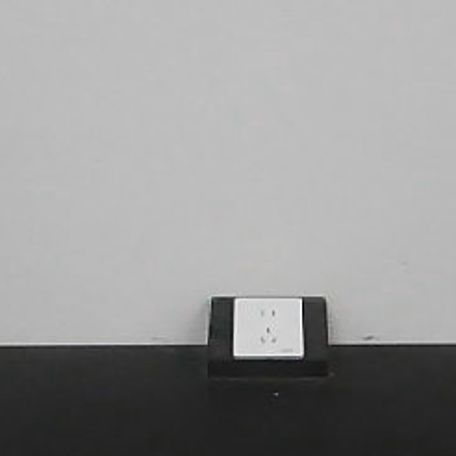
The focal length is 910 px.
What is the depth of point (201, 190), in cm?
107.4
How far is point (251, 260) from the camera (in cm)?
111.7
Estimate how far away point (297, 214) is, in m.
1.094
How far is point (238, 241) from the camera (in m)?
1.105
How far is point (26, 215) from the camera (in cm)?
108.1
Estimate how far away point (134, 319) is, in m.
1.142
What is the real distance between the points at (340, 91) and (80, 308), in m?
0.411
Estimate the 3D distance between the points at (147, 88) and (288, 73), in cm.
15.9
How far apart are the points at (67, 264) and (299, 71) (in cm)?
35.8
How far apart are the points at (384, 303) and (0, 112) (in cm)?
50.6
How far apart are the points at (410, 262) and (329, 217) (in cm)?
11.5
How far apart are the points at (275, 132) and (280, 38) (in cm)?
10.4
